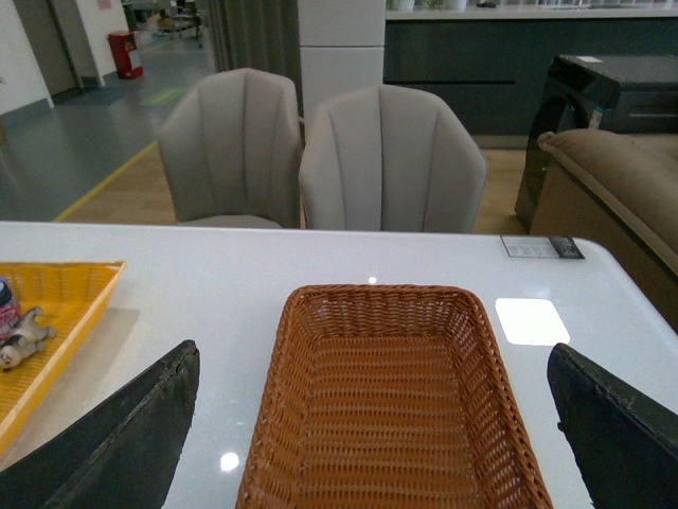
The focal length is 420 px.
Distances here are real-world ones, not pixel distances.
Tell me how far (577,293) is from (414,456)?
427 millimetres

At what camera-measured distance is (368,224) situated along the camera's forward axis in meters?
1.121

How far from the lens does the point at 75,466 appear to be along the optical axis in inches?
2.43

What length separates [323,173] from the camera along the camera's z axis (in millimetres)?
1003

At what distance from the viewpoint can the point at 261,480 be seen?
1.159ft

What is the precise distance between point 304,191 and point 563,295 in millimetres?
585

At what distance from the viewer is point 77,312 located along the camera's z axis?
61.7 centimetres

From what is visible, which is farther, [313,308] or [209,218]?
[209,218]

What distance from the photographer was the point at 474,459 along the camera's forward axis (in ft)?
1.369

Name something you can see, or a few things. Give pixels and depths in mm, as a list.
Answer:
- basket (371, 293): 549 mm
- tray (54, 308): 624 mm

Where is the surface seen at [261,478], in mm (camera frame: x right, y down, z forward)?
(-66, 185, 354)

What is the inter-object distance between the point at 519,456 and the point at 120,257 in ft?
2.274

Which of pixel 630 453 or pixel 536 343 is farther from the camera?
pixel 536 343

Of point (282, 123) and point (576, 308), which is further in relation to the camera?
point (282, 123)

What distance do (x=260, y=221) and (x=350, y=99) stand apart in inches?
22.37

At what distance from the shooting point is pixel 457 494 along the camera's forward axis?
1.280 feet

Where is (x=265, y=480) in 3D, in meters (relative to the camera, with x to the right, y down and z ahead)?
(-0.063, 0.190, 0.360)

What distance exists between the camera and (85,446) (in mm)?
65
